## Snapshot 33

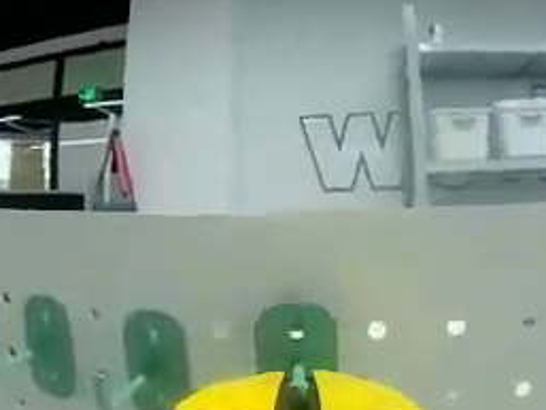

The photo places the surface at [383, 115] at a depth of 256.4 cm.
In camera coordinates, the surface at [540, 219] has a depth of 12.5 cm.
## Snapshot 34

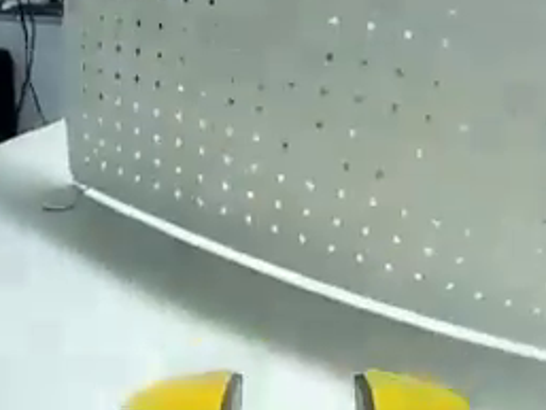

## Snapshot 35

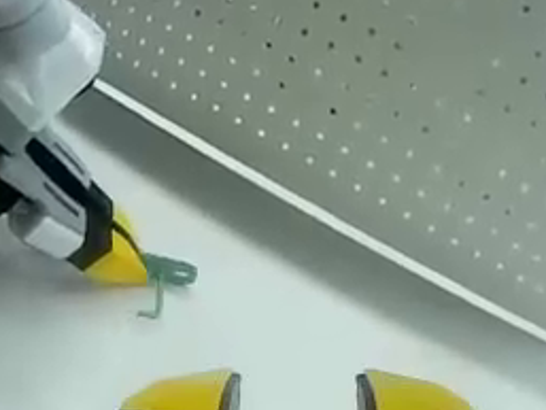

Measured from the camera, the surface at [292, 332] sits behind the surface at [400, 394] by 20.8 cm.
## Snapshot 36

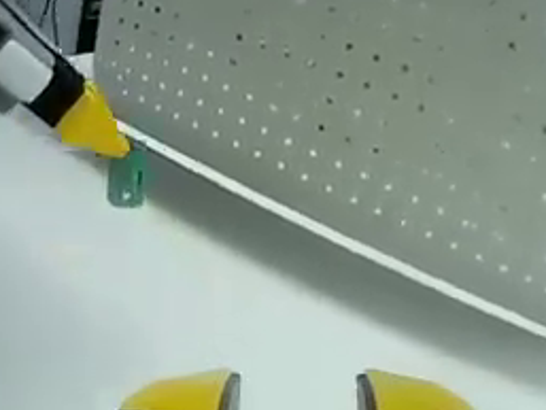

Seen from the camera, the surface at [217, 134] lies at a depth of 45.1 cm.
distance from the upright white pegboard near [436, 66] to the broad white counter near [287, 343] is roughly 24.2 cm
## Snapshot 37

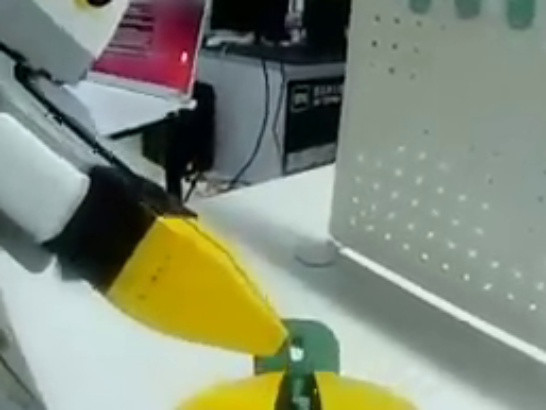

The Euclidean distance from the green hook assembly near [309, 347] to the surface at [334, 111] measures 256.0 cm.
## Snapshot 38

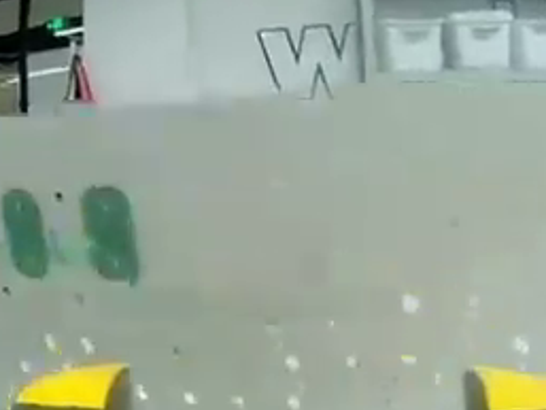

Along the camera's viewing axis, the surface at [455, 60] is 187.3 cm out.
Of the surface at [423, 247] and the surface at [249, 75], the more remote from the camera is the surface at [249, 75].
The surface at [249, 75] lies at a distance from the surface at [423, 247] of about 259.1 cm.
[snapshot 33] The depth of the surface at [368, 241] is 13.7 cm.
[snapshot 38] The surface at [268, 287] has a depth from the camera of 18.2 cm.
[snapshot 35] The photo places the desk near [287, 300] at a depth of 32.8 cm.
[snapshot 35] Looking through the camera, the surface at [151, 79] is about 43.8 cm away.
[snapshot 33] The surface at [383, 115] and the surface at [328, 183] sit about 52.1 cm from each other.
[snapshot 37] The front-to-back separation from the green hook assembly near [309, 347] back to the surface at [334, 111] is 246.6 cm.
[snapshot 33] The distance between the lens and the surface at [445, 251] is 13.2 cm.
